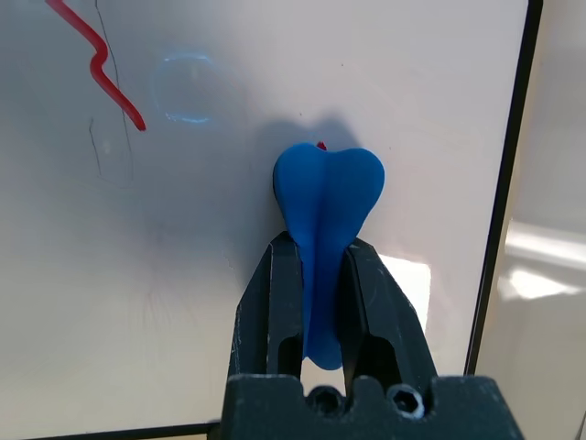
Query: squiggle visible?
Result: yes
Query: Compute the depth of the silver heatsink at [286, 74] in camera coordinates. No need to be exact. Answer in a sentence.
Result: This photo doesn't show any silver heatsink.
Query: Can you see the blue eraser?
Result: yes
